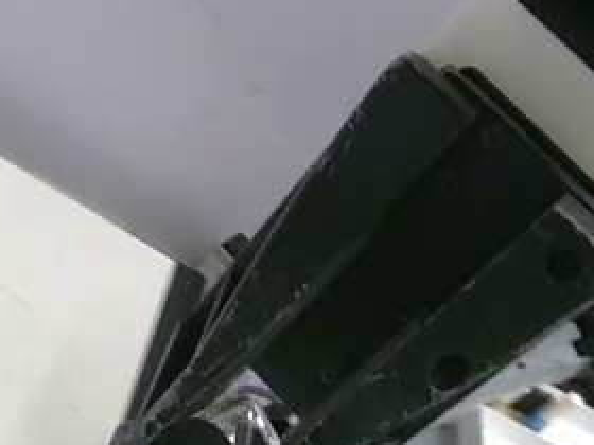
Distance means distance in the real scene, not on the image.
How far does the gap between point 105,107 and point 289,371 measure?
2.046 feet

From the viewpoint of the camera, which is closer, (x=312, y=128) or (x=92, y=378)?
(x=92, y=378)

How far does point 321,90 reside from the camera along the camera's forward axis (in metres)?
0.75

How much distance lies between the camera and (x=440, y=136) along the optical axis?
188 mm

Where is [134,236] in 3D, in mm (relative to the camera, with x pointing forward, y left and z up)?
(862, 169, -14)

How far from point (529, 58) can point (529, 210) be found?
3.4 centimetres

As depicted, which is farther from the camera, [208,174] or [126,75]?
[208,174]

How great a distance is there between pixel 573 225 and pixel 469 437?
73.7 centimetres

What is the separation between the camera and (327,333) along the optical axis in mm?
203

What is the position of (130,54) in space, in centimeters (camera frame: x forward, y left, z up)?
(74.6, 14.7, 14.6)

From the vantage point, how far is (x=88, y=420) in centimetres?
63.3

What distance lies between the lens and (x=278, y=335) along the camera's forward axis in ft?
0.66

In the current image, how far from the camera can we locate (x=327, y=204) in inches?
7.53

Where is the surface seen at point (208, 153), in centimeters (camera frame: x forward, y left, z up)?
(79.9, 8.4, 6.4)

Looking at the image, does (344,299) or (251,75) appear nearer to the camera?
(344,299)

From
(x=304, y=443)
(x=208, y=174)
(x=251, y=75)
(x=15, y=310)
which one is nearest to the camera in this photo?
(x=304, y=443)

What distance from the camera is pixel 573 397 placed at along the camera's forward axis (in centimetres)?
96.9

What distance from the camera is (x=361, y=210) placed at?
7.50 inches

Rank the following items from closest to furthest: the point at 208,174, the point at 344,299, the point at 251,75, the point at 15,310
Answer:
1. the point at 344,299
2. the point at 15,310
3. the point at 251,75
4. the point at 208,174

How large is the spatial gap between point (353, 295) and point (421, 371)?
29 millimetres

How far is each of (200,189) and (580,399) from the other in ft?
1.74

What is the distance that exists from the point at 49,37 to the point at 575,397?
69.2cm

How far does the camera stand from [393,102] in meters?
0.19
